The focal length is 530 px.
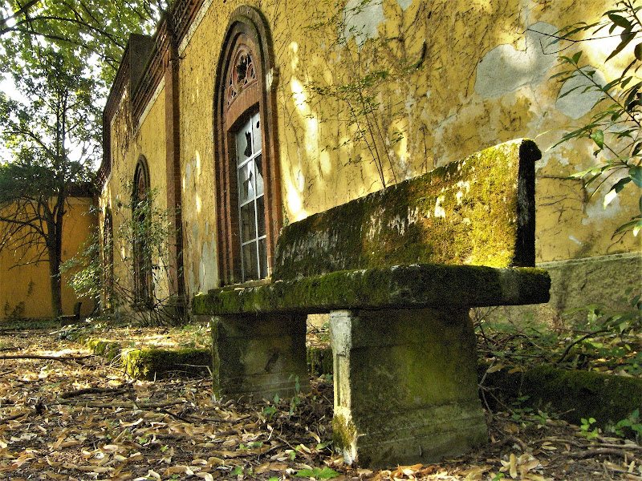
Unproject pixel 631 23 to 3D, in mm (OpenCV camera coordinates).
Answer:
(1241, -866, 2105)

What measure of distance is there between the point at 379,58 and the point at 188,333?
3670 millimetres

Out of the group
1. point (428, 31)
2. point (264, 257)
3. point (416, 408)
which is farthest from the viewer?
point (264, 257)

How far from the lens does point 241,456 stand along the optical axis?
2068 mm

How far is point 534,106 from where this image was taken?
2.88 m

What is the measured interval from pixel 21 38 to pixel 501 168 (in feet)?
54.6

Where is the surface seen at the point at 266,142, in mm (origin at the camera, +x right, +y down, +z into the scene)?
(-594, -1079, 5789)

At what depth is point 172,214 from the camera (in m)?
8.81

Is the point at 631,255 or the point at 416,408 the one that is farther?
the point at 631,255

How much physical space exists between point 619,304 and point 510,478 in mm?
1247

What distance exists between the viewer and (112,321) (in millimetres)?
11797

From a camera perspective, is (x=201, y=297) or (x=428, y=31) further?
(x=428, y=31)

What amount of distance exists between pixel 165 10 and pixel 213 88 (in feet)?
8.98

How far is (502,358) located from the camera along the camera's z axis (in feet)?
8.11

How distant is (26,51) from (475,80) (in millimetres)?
16084

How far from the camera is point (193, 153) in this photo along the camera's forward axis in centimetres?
835

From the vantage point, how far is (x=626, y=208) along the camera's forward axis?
2.45 m

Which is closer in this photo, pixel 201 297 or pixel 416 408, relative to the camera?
pixel 416 408

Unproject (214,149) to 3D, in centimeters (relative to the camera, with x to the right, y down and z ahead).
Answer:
(-145, -124, 720)

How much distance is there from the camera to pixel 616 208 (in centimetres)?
249

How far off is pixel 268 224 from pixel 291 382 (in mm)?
3072

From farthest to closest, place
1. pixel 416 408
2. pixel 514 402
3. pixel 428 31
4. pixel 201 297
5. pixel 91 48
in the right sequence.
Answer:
pixel 91 48, pixel 428 31, pixel 201 297, pixel 514 402, pixel 416 408

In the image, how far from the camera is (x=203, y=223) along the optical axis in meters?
7.80
